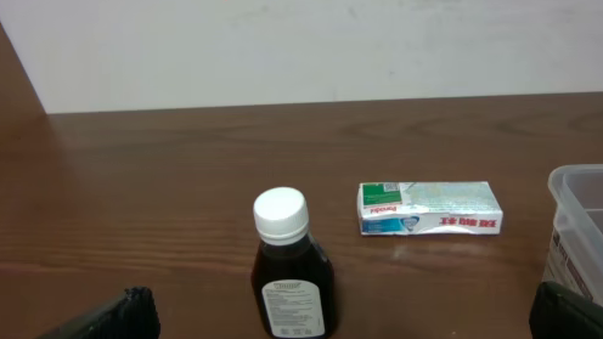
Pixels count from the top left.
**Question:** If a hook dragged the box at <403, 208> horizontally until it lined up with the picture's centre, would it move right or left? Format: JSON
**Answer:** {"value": "left"}

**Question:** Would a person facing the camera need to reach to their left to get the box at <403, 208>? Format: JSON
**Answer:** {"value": "yes"}

